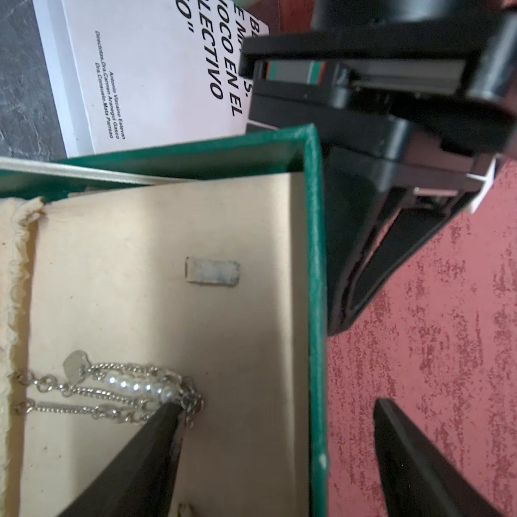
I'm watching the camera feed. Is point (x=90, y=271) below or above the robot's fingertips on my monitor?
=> Point (x=90, y=271) appears above the robot's fingertips in the frame.
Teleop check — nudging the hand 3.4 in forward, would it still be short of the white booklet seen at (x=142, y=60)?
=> Yes.
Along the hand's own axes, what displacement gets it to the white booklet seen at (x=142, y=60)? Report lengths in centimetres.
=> It's 9.7 cm to the left, 11.1 cm up and 18.2 cm forward.
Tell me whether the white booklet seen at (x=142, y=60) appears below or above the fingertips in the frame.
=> In the frame, the white booklet seen at (x=142, y=60) is above the fingertips.
